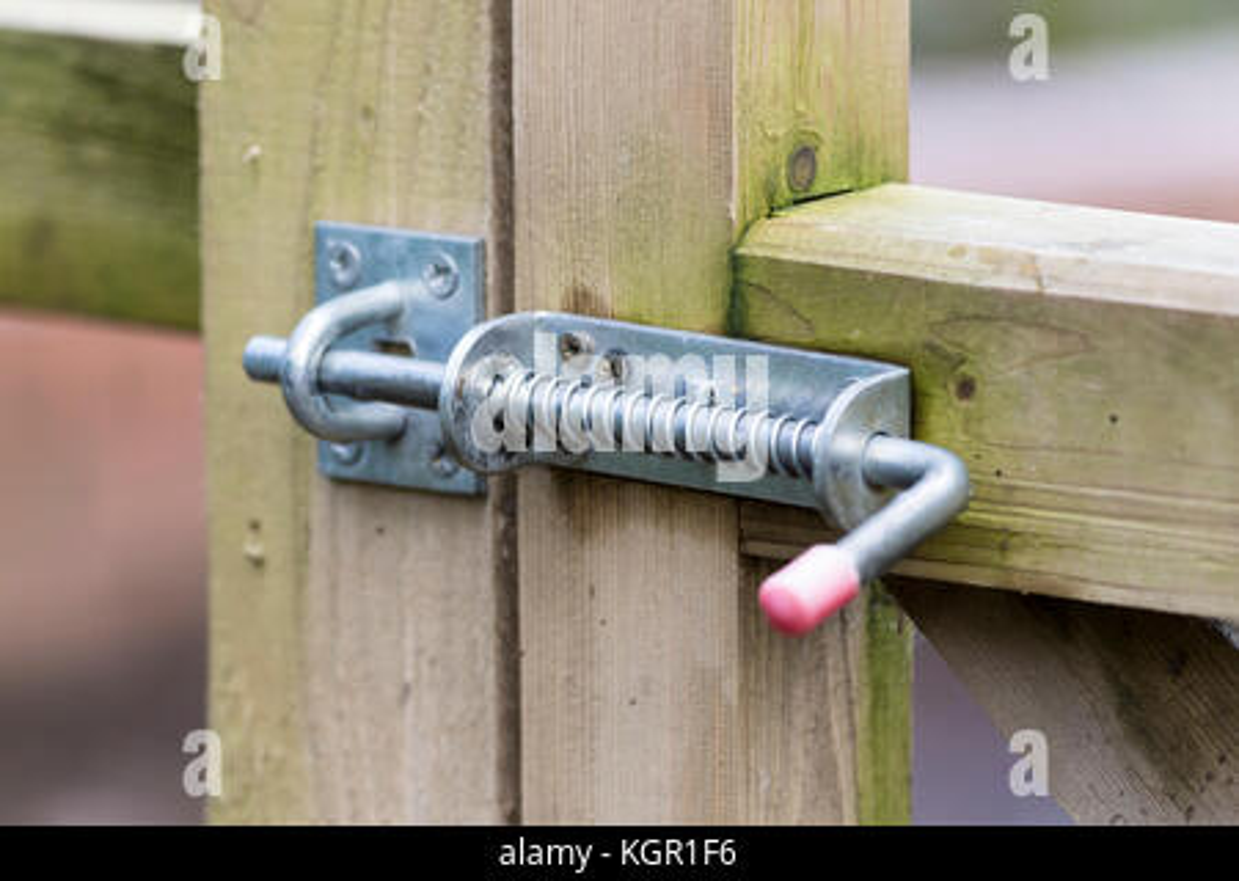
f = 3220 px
Operator: How much jaw opening does the metal coil spring require? Use mm. Roughly is fine.
Robot: ~17 millimeters
Operator: How much jaw opening does the bolt rod require? Use mm. Roughly is fine.
Robot: ~14 millimeters
Operator: How much jaw opening does the pink rubber tip require? Use mm. Roughly is fine.
Robot: ~17 millimeters
Operator: How much jaw opening does the metal mounting plate seen at x=403, y=337 require? Use mm. Roughly is fine.
Robot: ~49 millimeters
